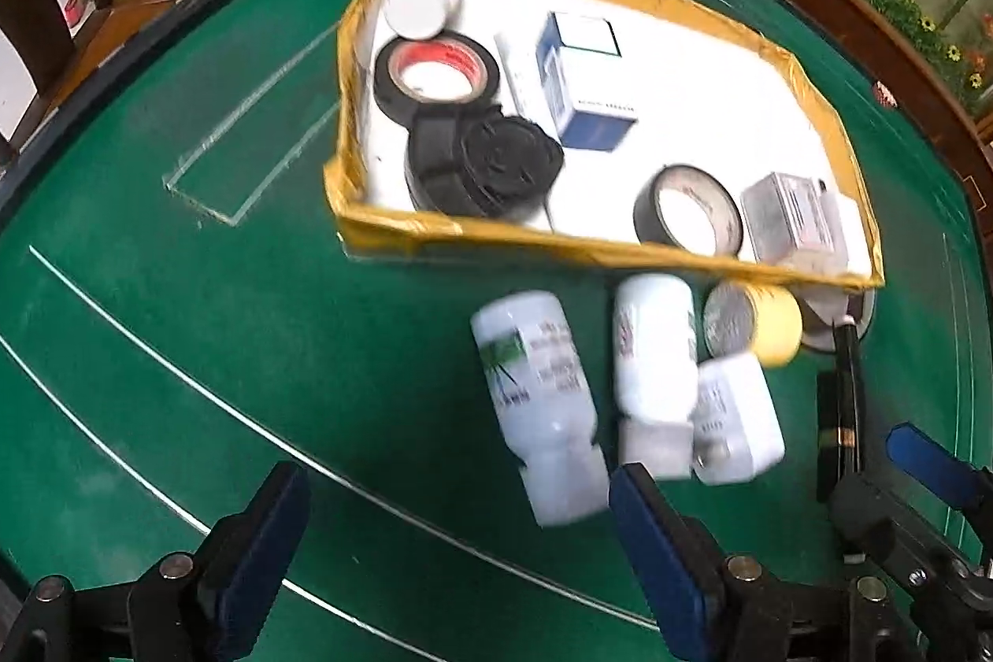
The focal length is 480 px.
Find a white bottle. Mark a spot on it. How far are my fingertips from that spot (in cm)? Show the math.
Where the fingertips would meet: at (458, 462), depth ≈ 13.1 cm
White bottle: at (535, 376), depth ≈ 15.9 cm
Forward = object depth − fingertip depth = 15.9 − 13.1 = 2.8 cm
Right of the fingertips ≈ 2.5 cm
Down from the fingertips ≈ -2.1 cm
Distance = √(forward² + right² + down²) = √(2.8² + 2.5² + (-2.1)²) = 4.3 cm
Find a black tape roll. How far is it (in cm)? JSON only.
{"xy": [451, 49], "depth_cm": 21.1}
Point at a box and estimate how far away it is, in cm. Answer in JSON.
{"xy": [583, 74], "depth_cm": 19.6}
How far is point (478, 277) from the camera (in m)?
0.20
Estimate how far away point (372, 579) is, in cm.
15.9
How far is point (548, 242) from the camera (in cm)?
16.1
